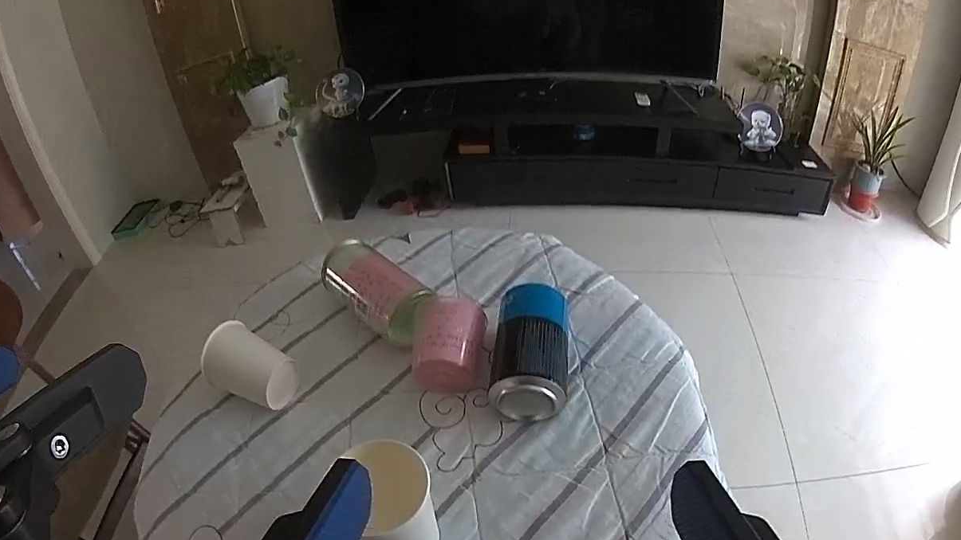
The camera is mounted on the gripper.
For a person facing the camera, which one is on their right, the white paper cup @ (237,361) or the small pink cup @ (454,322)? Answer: the white paper cup
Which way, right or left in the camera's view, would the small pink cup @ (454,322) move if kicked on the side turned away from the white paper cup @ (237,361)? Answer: left
